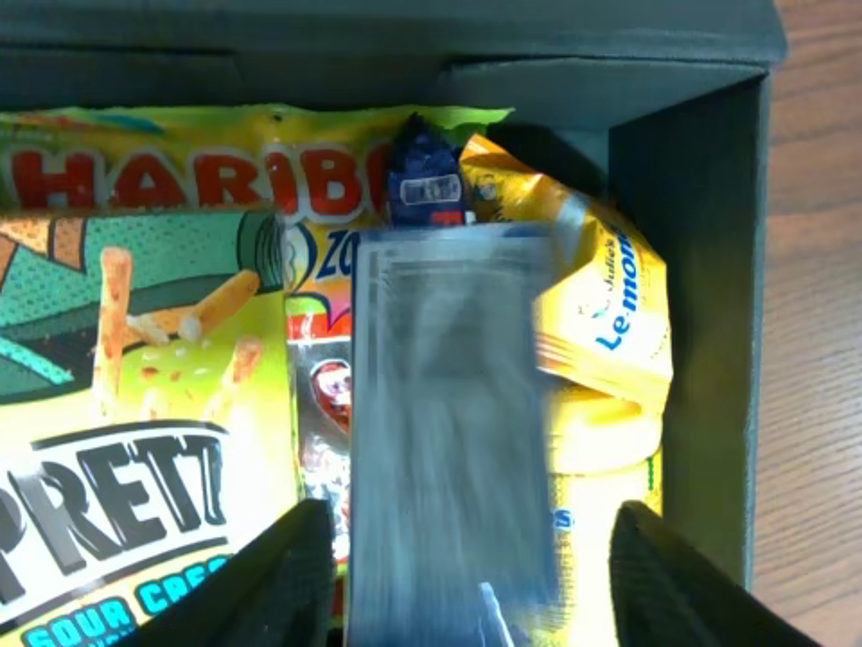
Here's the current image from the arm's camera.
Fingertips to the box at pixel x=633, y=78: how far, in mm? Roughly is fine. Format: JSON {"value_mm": 110}
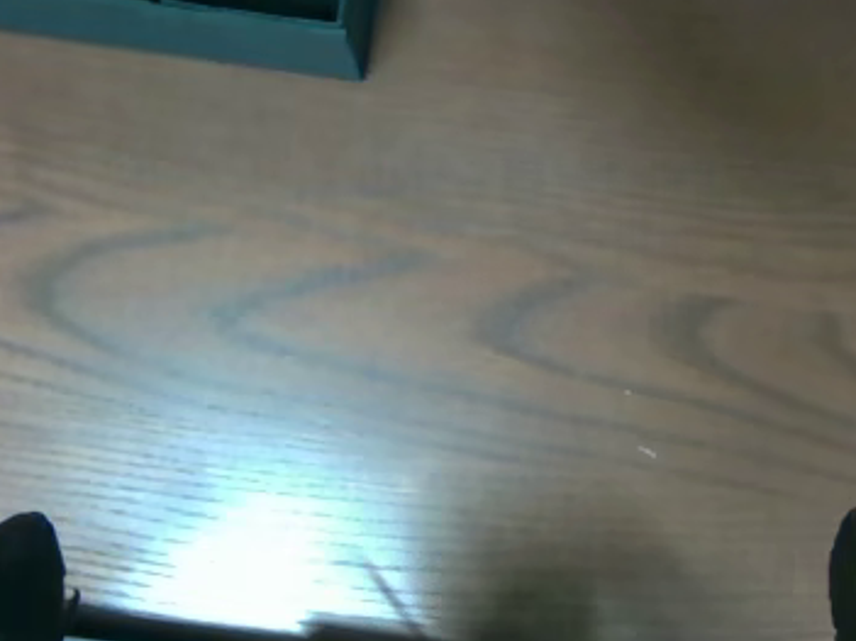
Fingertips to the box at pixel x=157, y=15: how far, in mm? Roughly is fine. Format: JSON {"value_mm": 321}
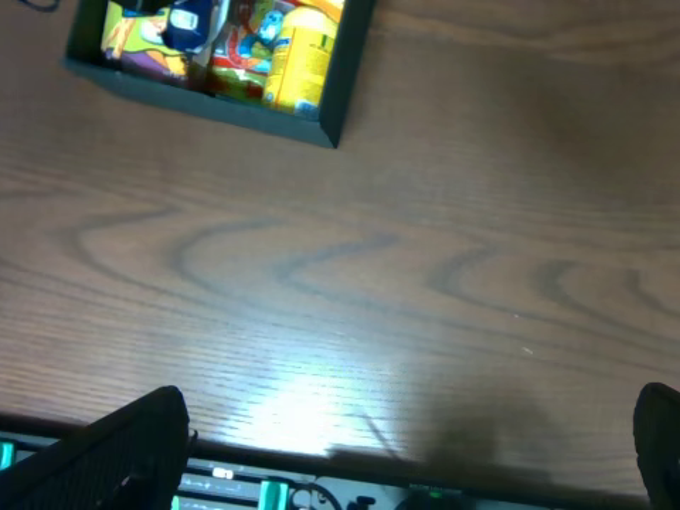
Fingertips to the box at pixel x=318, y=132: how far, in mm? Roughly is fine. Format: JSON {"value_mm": 312}
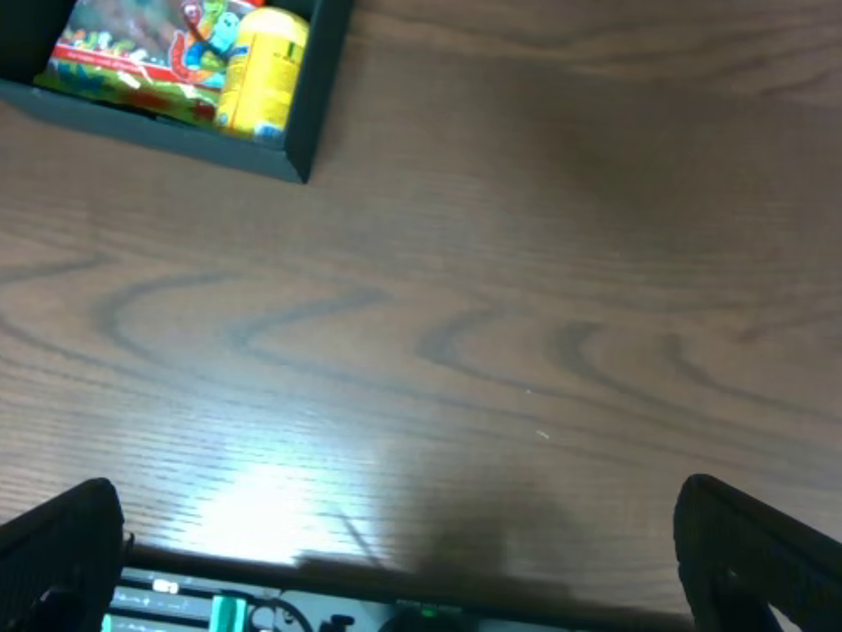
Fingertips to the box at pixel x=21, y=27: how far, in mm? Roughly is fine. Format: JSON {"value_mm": 436}
